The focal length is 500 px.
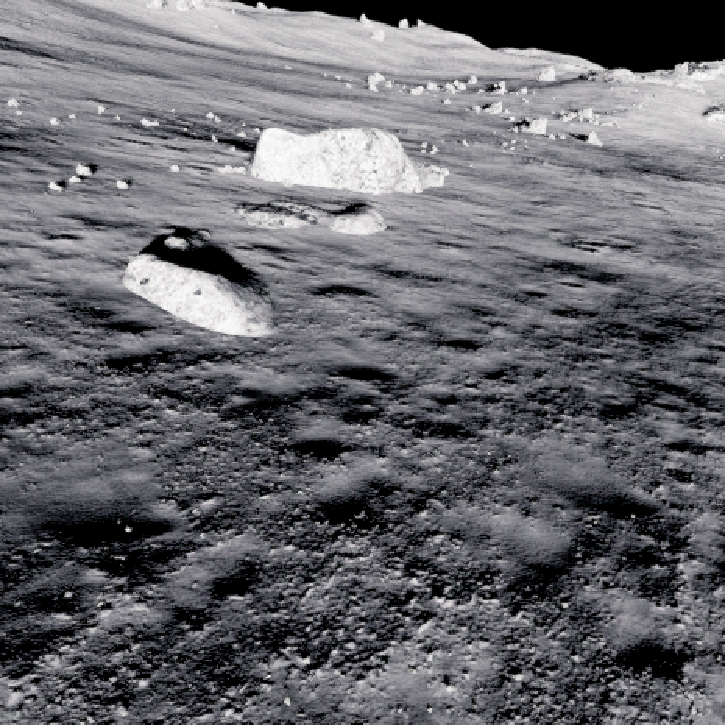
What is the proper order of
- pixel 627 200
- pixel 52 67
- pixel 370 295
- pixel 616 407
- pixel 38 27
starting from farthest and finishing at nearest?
pixel 38 27 → pixel 52 67 → pixel 627 200 → pixel 370 295 → pixel 616 407

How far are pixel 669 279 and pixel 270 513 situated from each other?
15482 millimetres

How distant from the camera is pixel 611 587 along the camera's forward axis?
5.25m

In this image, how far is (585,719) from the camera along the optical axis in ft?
13.6

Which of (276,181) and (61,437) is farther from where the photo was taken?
(276,181)

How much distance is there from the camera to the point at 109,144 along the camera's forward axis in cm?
1784

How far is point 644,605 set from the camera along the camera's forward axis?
510 cm

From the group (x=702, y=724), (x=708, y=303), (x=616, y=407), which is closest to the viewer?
(x=702, y=724)

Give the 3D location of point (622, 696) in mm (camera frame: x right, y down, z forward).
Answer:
(2257, 2844, 4337)

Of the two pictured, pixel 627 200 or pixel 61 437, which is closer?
pixel 61 437

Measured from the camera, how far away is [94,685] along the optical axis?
4.11 m

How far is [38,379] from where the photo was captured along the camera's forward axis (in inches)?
281

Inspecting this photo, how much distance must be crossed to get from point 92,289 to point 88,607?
21.1 ft

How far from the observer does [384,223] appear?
600 inches

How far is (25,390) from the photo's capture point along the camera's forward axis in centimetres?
693

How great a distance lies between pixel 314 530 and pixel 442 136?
35.3 meters

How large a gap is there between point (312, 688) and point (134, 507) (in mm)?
2562

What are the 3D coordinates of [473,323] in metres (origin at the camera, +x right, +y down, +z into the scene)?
(2.39, -0.86, 10.39)

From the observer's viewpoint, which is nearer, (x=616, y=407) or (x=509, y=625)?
(x=509, y=625)

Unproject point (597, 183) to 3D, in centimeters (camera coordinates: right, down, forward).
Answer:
(1443, -1099, 2823)

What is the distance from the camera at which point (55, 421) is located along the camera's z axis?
6494mm

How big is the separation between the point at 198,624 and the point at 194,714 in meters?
0.68

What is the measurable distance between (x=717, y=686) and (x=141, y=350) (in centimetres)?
808
